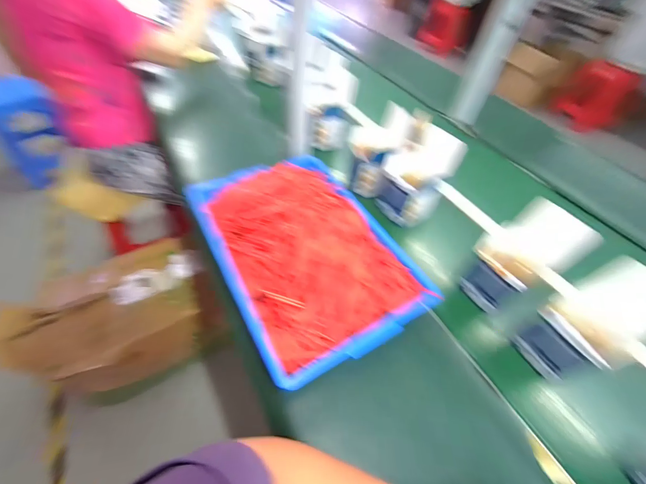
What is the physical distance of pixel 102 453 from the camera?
35.92 inches

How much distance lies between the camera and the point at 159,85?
3.480 ft

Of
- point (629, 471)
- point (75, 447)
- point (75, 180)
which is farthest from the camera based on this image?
point (75, 180)

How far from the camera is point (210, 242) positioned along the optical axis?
1.554 ft

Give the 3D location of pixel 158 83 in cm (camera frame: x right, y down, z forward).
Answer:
(-61.9, -59.7, 105.5)

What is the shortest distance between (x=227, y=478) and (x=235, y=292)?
0.241 metres

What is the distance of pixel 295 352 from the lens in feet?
1.314

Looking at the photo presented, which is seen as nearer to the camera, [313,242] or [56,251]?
[313,242]

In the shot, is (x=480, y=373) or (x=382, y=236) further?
(x=382, y=236)

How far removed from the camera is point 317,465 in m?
0.287

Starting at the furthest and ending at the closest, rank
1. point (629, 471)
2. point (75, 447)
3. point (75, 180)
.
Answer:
point (75, 180) → point (75, 447) → point (629, 471)

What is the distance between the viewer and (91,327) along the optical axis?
72.2 cm

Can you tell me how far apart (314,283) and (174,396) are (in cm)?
95.6

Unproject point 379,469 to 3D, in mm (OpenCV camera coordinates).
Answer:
(91, 368, 454)

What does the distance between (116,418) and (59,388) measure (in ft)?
0.689

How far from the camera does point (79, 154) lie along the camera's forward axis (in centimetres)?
100.6

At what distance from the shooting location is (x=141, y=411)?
100.5 centimetres

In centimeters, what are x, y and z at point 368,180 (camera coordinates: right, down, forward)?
(10.2, -13.9, 63.5)

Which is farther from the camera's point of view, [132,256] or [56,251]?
[56,251]

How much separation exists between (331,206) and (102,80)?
970 mm

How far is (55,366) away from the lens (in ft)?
2.497

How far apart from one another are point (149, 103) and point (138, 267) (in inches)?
24.44

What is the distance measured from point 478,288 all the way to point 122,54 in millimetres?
1236
